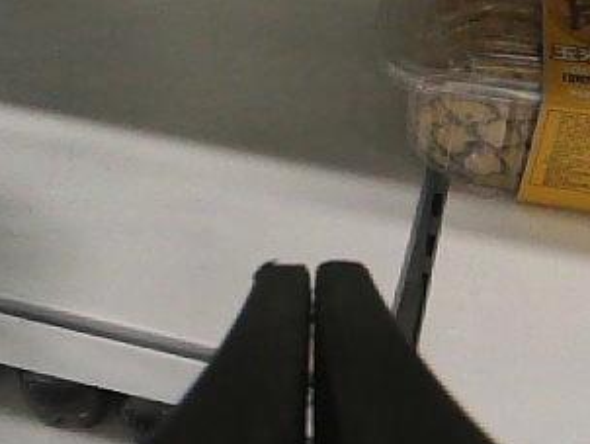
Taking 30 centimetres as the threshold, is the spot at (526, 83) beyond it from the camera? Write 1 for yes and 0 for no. 1
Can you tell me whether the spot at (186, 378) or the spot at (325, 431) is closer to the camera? The spot at (325, 431)
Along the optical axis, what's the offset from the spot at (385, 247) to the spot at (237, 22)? 15.6 centimetres
